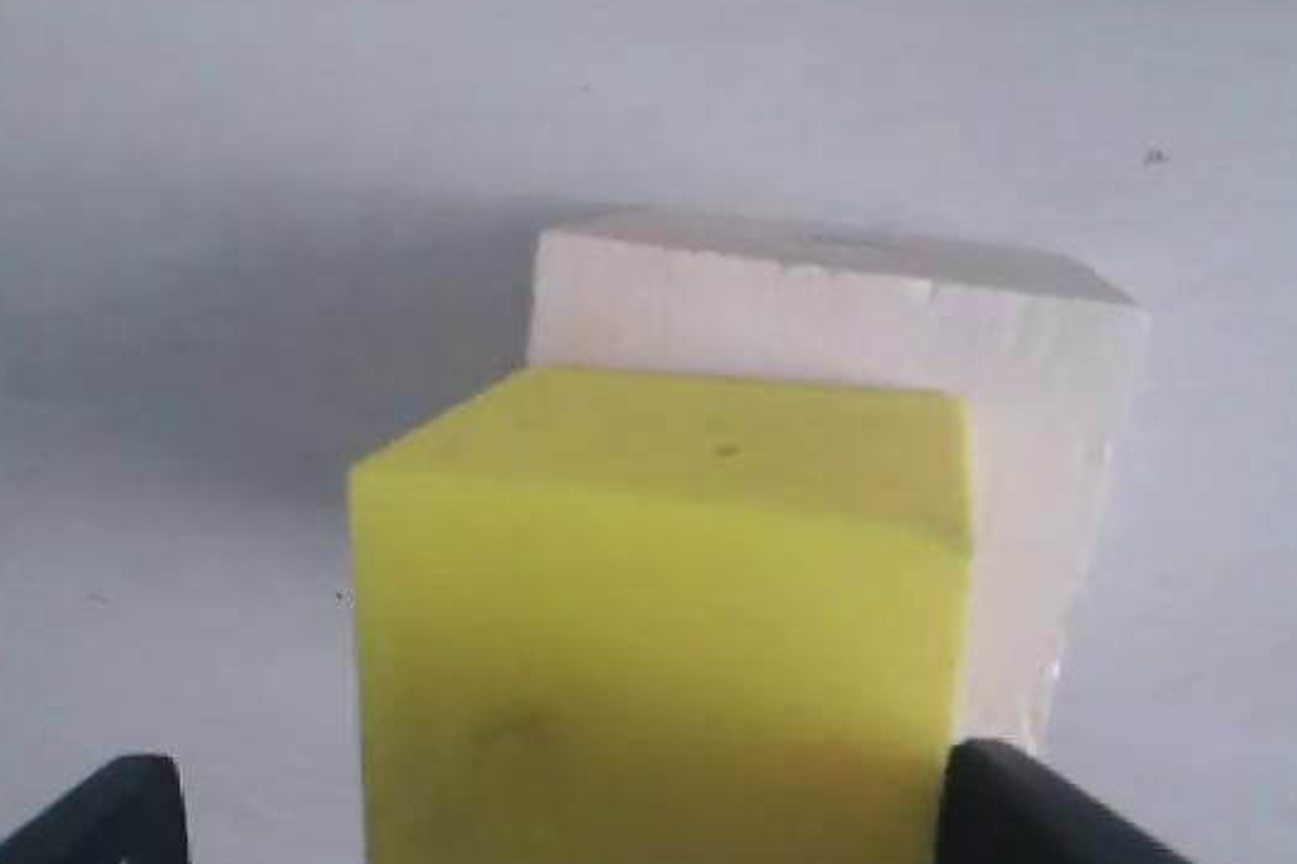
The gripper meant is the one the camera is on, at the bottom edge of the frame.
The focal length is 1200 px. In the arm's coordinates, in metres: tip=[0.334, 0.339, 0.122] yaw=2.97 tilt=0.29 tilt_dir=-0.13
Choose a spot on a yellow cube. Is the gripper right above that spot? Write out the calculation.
Yellow cube: at (663, 721)
Spot straight below the gripper: (577, 801)
Error right in the picture ≈ 0.008 m
Error up in the picture ≈ 0.012 m
Picture right, in the arm's axes = (cos(yaw), sin(yaw)) = (cos(2.97), sin(2.97)) = (-0.985, 0.171)
Picture up, in the arm's axes = (-sin(yaw), cos(yaw)) = (-0.171, -0.985)
Move = error right × picture right + error up × picture up = 0.008 × (-0.985, 0.171) + 0.012 × (-0.171, -0.985) = (-0.010, -0.010) m
Target = tip + move = (0.334, 0.339) + (-0.010, -0.010) = (0.324, 0.329) m
Distance to move = √((-0.010)² + (-0.010)²) = 0.014 m
Lined up (within 0.02 m)? 0.014 < 0.02, so yes
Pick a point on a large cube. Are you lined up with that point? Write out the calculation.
Large cube: at (989, 427)
Spot straight below the gripper: (577, 801)
Error right in the picture ≈ 0.040 m
Error up in the picture ≈ 0.028 m
Picture right, in the arm's axes = (cos(yaw), sin(yaw)) = (cos(2.97), sin(2.97)) = (-0.985, 0.171)
Picture up, in the arm's axes = (-sin(yaw), cos(yaw)) = (-0.171, -0.985)
Move = error right × picture right + error up × picture up = 0.040 × (-0.985, 0.171) + 0.028 × (-0.171, -0.985) = (-0.044, -0.021) m
Target = tip + move = (0.334, 0.339) + (-0.044, -0.021) = (0.290, 0.318) m
Distance to move = √((-0.044)² + (-0.021)²) = 0.049 m
Lined up (within 0.02 m)? 0.049 ≥ 0.02, so no
